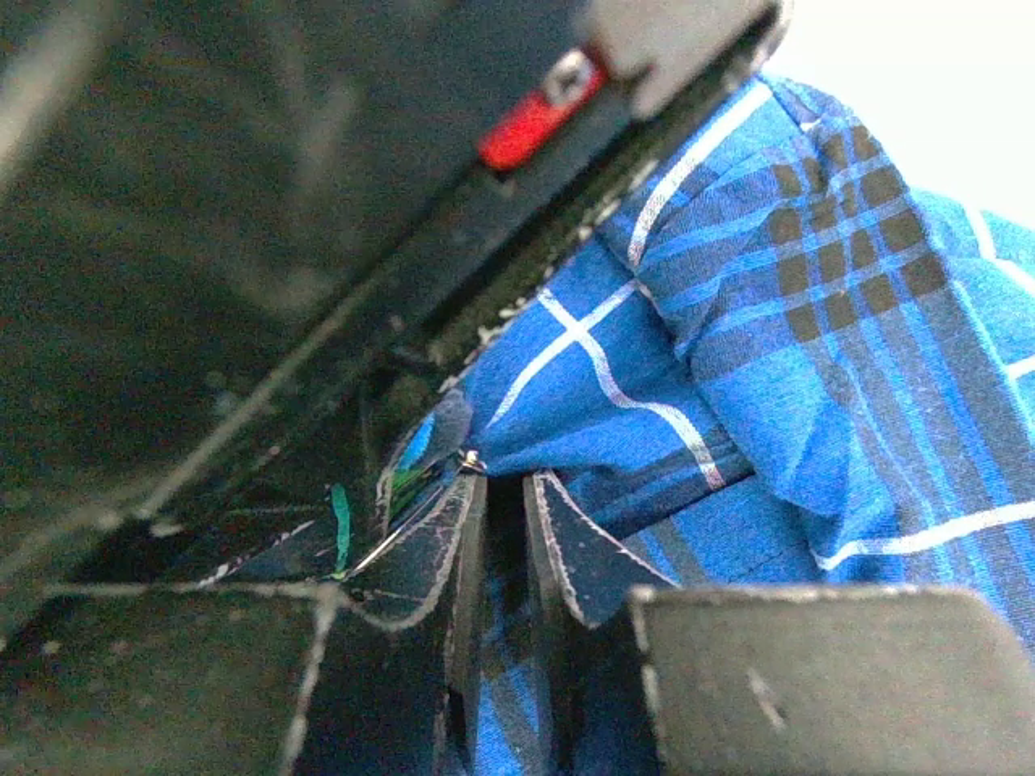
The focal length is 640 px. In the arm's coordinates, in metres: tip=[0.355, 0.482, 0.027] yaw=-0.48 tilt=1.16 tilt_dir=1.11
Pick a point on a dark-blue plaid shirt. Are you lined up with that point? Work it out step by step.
Dark-blue plaid shirt: at (770, 379)
Spot straight below the gripper: (504, 476)
Error right in the picture ≈ 0.058 m
Error up in the picture ≈ 0.018 m
Picture right, in the arm's axes = (cos(yaw), sin(yaw)) = (cos(-0.48), sin(-0.48)) = (0.887, -0.462)
Picture up, in the arm's axes = (-sin(yaw), cos(yaw)) = (0.462, 0.887)
Move = error right × picture right + error up × picture up = 0.058 × (0.887, -0.462) + 0.018 × (0.462, 0.887) = (0.060, -0.011) m
Goal = tip + move = (0.355, 0.482) + (0.060, -0.011) = (0.415, 0.471) m
Distance to move = √(0.060² + (-0.011)²) = 0.061 m
Lined up (within 0.02 m)? 0.061 ≥ 0.02, so no
